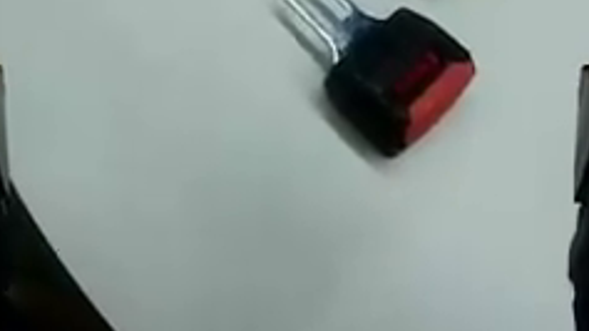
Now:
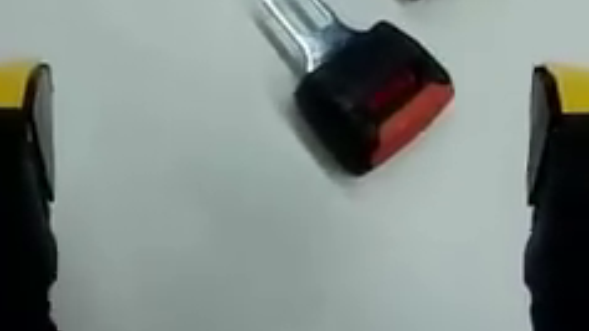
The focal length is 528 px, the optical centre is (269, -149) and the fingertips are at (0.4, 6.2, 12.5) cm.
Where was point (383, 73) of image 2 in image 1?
[407, 57]
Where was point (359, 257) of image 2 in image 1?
[398, 234]
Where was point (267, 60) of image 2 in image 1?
[292, 54]
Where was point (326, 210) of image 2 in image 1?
[359, 192]
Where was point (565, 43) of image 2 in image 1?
[575, 16]
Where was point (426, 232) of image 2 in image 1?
[459, 206]
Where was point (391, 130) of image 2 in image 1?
[420, 111]
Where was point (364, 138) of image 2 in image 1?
[394, 119]
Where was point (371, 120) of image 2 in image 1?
[400, 102]
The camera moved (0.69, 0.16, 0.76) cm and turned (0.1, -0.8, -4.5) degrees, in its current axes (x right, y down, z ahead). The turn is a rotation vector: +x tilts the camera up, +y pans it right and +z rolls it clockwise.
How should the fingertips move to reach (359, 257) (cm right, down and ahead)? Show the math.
Same point in image 1: (398, 234)
Lens distortion: too large to triangulate
Depth by eye ~ 16.0 cm
Right of the camera ~ 3.5 cm
Down from the camera ~ 15.9 cm
From the fingertips = (right, down, depth) - fingertips = (3.5, 15.9, 16.0) - (0.4, 6.2, 12.5) = (3.1, 9.7, 3.5) cm
Between the fingers? no
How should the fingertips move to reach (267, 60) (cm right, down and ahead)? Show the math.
Same point in image 1: (292, 54)
Lens distortion: too large to triangulate
Depth by eye ~ 21.8 cm
Right of the camera ~ -0.1 cm
Down from the camera ~ 9.1 cm
From the fingertips = (right, down, depth) - fingertips = (-0.1, 9.1, 21.8) - (0.4, 6.2, 12.5) = (-0.5, 2.9, 9.3) cm
Between the fingers? no
